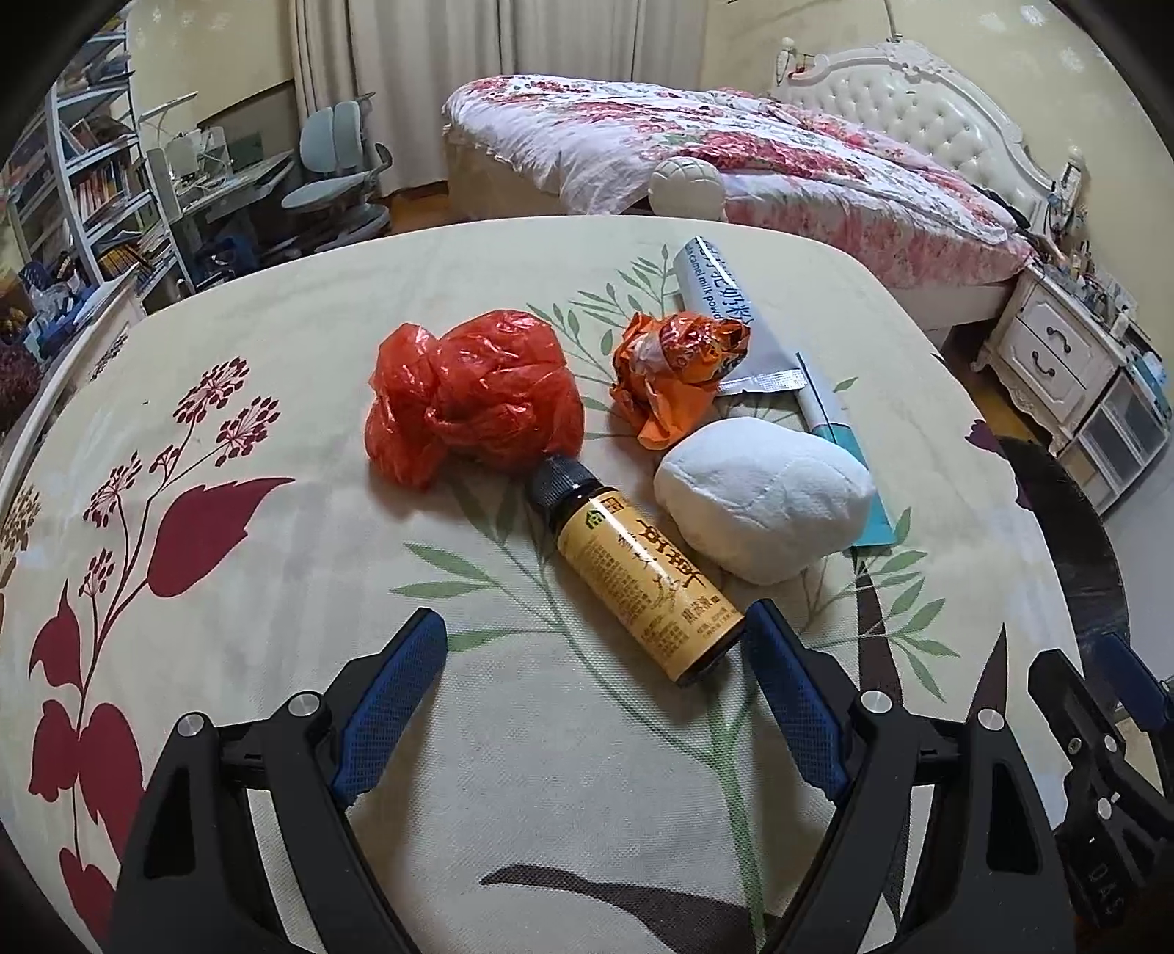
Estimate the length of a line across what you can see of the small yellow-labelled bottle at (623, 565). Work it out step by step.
True size ≈ 2.3 cm
Edge pixels: (595, 593), (660, 531)
Size in pixels = √((660 - 595)² + (593 - 531)²) = 90 px
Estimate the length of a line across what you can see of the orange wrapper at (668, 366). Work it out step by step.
True size ≈ 3.7 cm
Edge pixels: (623, 335), (713, 398)
Size in pixels = √((713 - 623)² + (398 - 335)²) = 110 px
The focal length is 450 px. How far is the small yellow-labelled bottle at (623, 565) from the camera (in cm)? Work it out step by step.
Depth = focal length × true size / size in pixels = 450 × 2.3 / 90 = 11.5 cm
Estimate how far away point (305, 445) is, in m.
0.157
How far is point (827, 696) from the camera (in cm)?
7.3
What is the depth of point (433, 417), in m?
0.126
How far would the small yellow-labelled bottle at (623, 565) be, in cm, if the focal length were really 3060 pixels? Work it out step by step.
Depth = focal length × true size / size in pixels = 3060 × 2.3 / 90 = 78.2 cm
